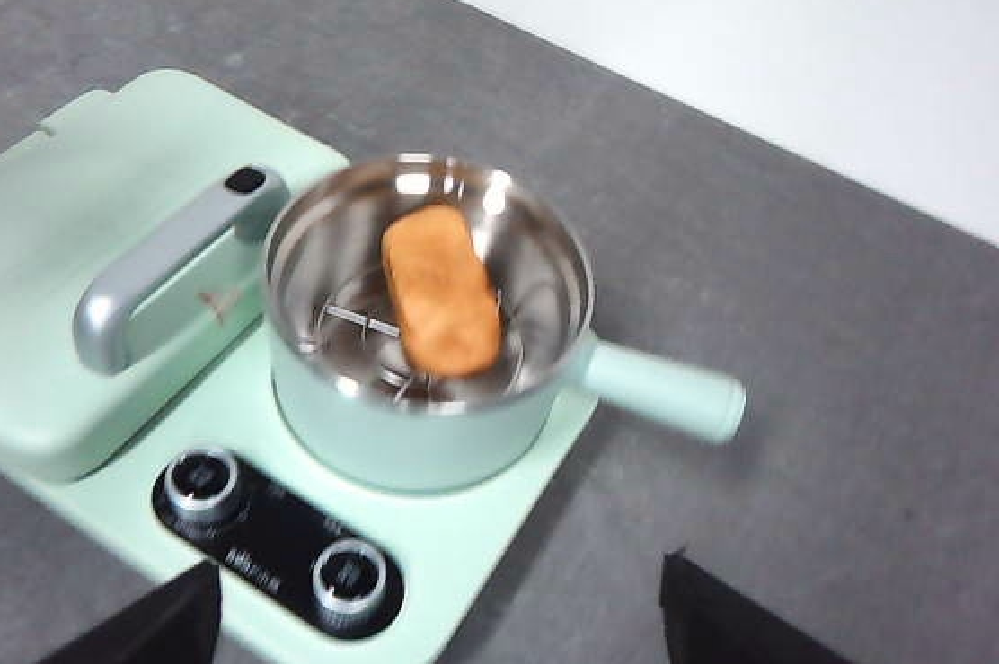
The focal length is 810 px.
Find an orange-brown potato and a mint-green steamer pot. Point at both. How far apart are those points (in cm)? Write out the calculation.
Orange-brown potato: at (441, 289), depth ≈ 37.3 cm
Mint-green steamer pot: at (390, 436), depth ≈ 35.9 cm
Offset across the image ≈ 7.1 cm
Depth offset = 37.3 − 35.9 = 1.4 cm
Straight-line distance = √(offset across the image² + depth offset²) = √(7.1² + 1.4²) = 7.2 cm
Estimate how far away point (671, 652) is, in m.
0.116
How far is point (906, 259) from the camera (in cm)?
62.4
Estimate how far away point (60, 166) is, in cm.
46.0
